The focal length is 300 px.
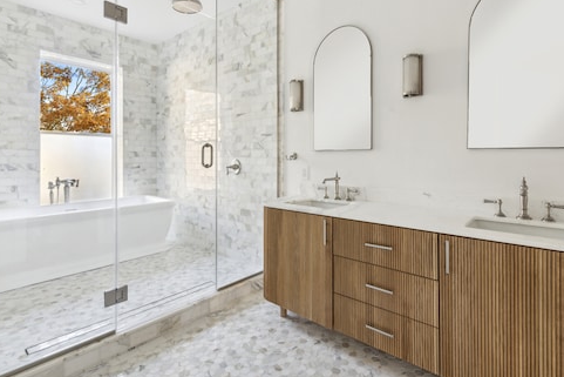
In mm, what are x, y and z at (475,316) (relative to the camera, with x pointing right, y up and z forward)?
(881, -572, 1339)

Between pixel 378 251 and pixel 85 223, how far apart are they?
240cm

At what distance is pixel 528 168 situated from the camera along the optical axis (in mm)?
1580

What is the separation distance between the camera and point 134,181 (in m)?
3.22

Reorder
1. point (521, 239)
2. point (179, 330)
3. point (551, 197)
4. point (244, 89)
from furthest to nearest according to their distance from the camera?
point (244, 89) > point (179, 330) > point (551, 197) > point (521, 239)

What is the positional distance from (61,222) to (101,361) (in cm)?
120

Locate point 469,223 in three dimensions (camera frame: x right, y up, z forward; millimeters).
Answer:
(1016, -184, 1557)

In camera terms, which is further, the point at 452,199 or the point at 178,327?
the point at 178,327

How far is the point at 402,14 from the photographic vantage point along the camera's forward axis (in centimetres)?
198

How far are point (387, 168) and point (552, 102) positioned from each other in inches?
40.1

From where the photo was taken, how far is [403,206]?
2.06 metres

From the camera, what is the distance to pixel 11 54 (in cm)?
214

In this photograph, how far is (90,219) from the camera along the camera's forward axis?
2.71 meters

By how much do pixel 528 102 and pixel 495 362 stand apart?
133cm

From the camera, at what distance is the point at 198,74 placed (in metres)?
3.28

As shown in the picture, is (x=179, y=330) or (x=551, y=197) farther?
(x=179, y=330)

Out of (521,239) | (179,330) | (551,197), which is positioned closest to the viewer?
(521,239)

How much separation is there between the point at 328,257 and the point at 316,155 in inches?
40.8

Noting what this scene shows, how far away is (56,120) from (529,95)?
10.7ft

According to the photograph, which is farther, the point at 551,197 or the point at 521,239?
the point at 551,197

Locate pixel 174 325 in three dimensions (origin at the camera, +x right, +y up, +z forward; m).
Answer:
(-0.73, -0.94, 2.24)

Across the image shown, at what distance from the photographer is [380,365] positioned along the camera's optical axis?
69.6 inches

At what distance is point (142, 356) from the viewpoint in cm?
198
